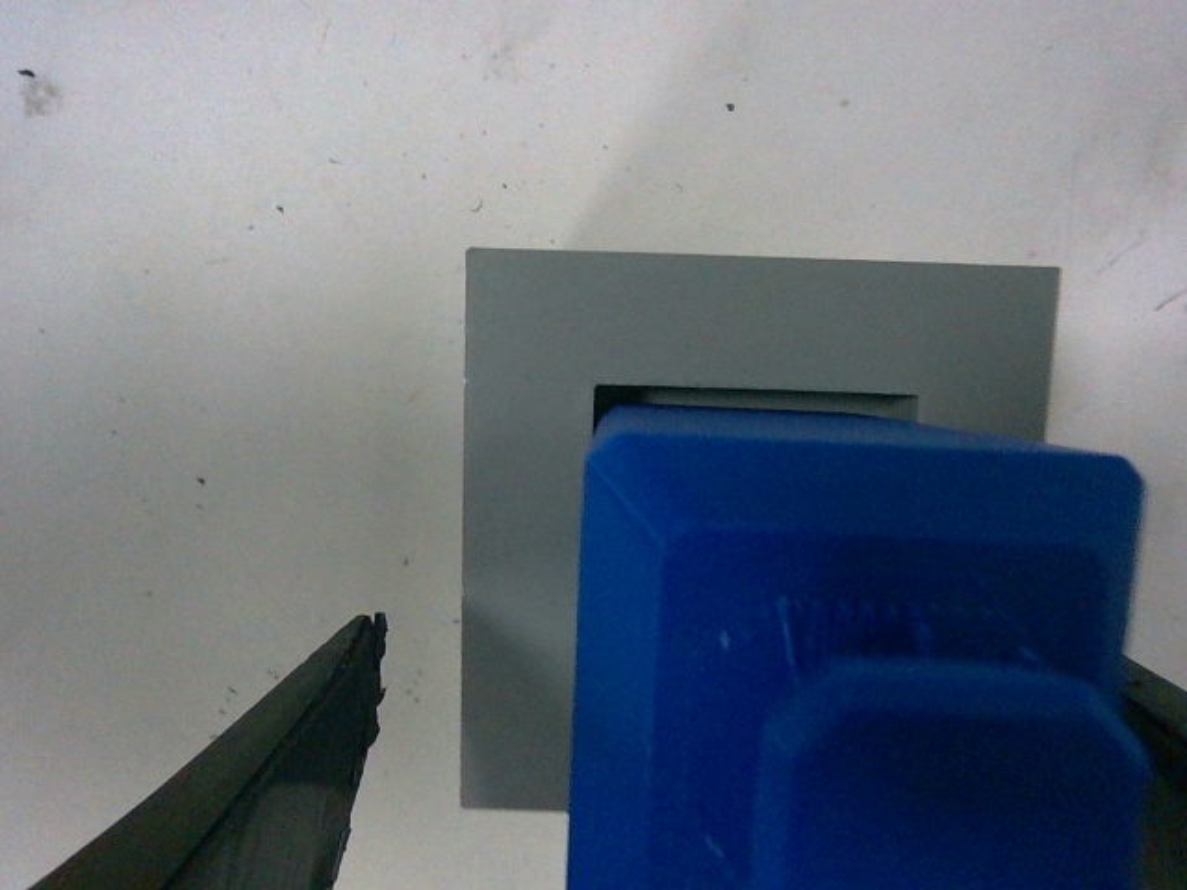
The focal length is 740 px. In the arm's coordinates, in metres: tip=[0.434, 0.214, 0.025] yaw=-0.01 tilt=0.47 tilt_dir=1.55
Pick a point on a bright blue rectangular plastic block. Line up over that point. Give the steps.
Bright blue rectangular plastic block: at (765, 551)
Where the gripper would land: (652, 619)
Gap right in the picture ≈ 0.005 m
Gap up in the picture ≈ 0.018 m
Picture right, in the arm's axes = (cos(yaw), sin(yaw)) = (cos(-0.01), sin(-0.01)) = (1.000, -0.010)
Picture up, in the arm's axes = (-sin(yaw), cos(yaw)) = (0.010, 1.000)
Move = gap right × picture right + gap up × picture up = 0.005 × (1.000, -0.010) + 0.018 × (0.010, 1.000) = (0.005, 0.018) m
New position = tip + move = (0.434, 0.214) + (0.005, 0.018) = (0.439, 0.232) m
Distance to move = √(0.005² + 0.018²) = 0.019 m
Lined up already (within 0.02 m)? 0.019 < 0.02, so yes
